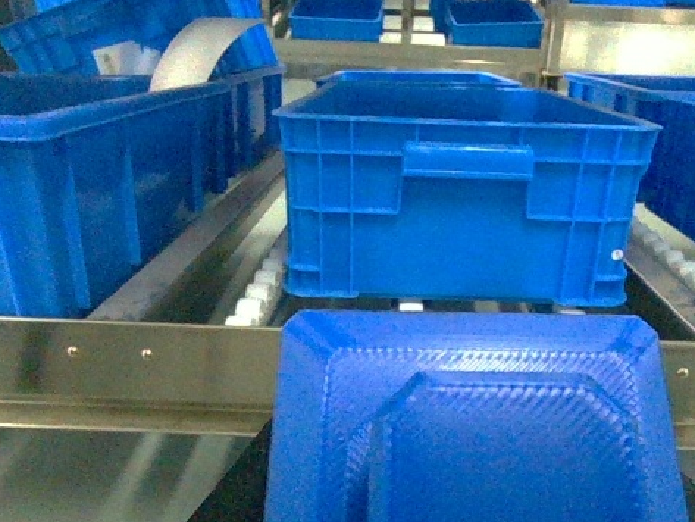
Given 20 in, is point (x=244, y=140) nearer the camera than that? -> Nope.
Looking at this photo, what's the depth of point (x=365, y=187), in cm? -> Approximately 47.8 cm.
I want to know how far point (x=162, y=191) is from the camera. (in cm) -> Approximately 65.2 cm.
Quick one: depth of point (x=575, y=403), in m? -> Approximately 0.063 m.
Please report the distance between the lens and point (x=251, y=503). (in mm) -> Approximately 69 mm.
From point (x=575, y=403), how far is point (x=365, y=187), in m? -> Approximately 0.422 m.
